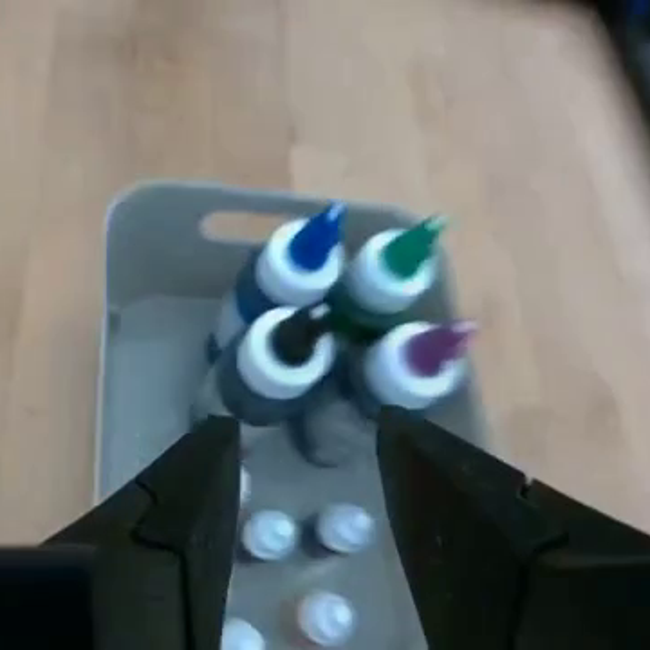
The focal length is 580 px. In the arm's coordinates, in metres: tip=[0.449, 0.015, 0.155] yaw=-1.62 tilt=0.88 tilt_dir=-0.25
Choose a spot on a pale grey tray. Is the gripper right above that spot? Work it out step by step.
Pale grey tray: at (156, 380)
Where the gripper would land: (193, 546)
Gap right in the image ≈ -0.022 m
Gap up in the image ≈ 0.072 m
Image right, in the arm's axes = (cos(yaw), sin(yaw)) = (cos(-1.62), sin(-1.62)) = (-0.049, -0.999)
Image up, in the arm's axes = (-sin(yaw), cos(yaw)) = (0.999, -0.049)
Move = gap right × image right + gap up × image up = -0.022 × (-0.049, -0.999) + 0.072 × (0.999, -0.049) = (0.073, 0.018) m
Goal = tip + move = (0.449, 0.015) + (0.073, 0.018) = (0.522, 0.033) m
Length of the move = √(0.073² + 0.018²) = 0.075 m
Lined up (within 0.02 m)? 0.075 ≥ 0.02, so no
